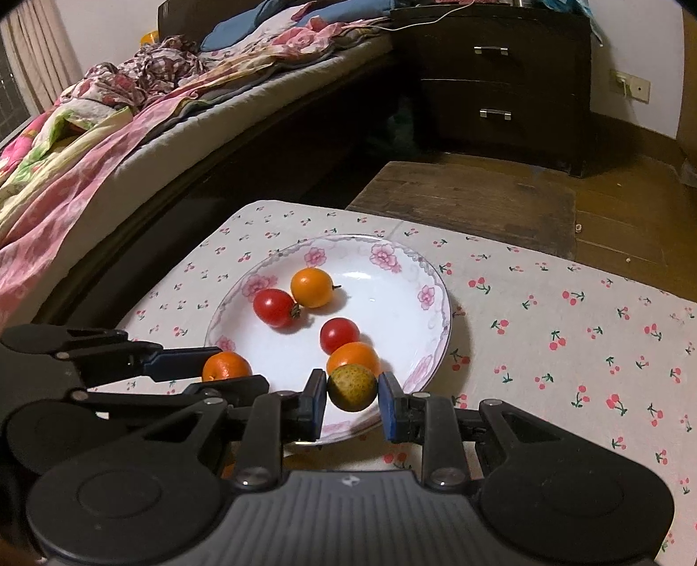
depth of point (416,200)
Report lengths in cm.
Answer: about 39.5 centimetres
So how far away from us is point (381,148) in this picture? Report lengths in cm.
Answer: about 90.4 centimetres
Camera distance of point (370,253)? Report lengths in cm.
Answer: about 28.5 centimetres
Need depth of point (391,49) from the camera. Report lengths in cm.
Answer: about 78.7 centimetres
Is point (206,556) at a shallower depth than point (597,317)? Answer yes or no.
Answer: yes
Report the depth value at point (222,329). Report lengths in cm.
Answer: about 25.5 centimetres
